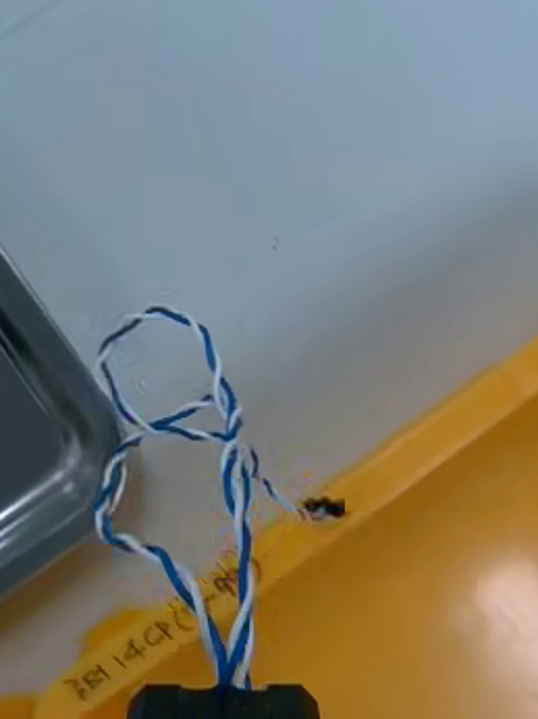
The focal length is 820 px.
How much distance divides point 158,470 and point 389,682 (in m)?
0.133

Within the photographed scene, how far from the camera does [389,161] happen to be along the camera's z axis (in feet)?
1.158

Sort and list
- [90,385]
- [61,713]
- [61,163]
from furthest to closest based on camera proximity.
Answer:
[61,163]
[90,385]
[61,713]

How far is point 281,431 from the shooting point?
35.4 cm

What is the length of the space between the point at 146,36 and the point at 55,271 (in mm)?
109

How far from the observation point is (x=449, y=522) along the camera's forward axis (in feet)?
1.175

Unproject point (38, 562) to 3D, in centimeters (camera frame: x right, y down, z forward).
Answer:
(-9.0, 7.8, 31.8)

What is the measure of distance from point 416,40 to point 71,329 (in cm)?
19.5

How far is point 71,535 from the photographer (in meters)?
0.318

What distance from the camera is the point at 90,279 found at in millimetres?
345

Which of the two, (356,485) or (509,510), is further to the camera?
(509,510)

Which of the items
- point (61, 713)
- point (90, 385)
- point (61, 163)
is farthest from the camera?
point (61, 163)

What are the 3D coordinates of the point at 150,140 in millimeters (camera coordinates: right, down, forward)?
(-51, -94, 345)

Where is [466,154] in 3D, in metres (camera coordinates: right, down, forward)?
(0.085, -0.089, 0.355)

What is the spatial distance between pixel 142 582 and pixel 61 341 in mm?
111

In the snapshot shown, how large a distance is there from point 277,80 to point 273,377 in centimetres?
12.8

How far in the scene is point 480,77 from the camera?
355 millimetres

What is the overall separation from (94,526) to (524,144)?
0.242 metres

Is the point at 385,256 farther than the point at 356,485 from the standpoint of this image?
Yes

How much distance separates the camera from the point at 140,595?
0.351m

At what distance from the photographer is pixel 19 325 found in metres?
0.316

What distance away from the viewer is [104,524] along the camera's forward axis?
0.340 meters

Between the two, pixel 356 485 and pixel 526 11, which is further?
pixel 526 11
